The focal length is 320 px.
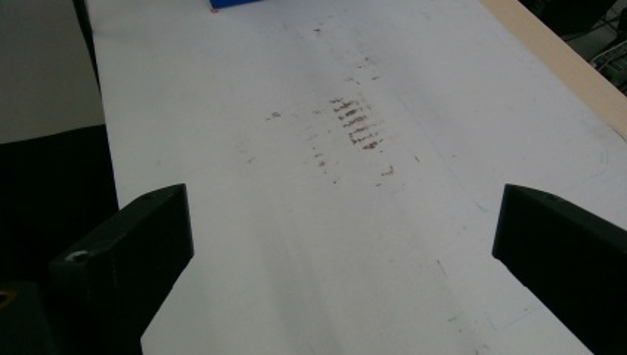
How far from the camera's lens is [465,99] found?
14.21 inches

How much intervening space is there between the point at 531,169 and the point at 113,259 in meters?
0.37

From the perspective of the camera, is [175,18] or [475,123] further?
[175,18]

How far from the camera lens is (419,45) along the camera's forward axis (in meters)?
0.40

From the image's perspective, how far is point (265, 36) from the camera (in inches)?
15.49

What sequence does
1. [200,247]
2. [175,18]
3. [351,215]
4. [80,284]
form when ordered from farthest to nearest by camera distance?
[175,18], [351,215], [200,247], [80,284]

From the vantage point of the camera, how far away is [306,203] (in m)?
0.29

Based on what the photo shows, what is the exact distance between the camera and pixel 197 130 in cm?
32.3

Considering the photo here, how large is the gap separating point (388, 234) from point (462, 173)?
102mm

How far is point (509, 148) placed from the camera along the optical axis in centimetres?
33.2

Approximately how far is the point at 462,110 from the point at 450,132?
37mm

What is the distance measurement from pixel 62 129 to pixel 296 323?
1183mm

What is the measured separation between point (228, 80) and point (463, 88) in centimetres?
26.8

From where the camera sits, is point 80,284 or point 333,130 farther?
point 333,130

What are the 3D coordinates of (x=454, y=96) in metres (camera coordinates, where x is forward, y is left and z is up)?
(0.362, -0.160, 0.091)

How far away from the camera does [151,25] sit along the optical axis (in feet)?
1.28

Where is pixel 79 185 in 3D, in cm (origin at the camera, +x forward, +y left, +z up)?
(41.8, 30.6, -1.1)

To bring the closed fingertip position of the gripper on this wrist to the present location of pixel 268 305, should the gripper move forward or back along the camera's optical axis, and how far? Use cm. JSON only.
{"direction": "forward", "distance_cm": 13.7}

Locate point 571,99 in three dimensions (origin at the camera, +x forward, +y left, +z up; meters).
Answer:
(0.370, -0.300, 0.090)

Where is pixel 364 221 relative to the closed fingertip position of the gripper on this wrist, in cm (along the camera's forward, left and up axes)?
(17.3, -3.7, -3.3)

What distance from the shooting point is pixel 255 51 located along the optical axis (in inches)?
14.98

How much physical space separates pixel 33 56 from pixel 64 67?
0.14 m

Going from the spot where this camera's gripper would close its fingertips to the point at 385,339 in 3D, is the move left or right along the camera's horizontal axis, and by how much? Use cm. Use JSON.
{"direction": "right", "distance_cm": 4.6}

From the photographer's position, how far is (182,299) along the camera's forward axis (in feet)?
0.81

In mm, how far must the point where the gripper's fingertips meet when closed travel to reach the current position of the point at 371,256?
175

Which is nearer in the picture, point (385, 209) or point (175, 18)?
point (385, 209)

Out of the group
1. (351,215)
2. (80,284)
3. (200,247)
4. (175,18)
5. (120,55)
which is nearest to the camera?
(80,284)
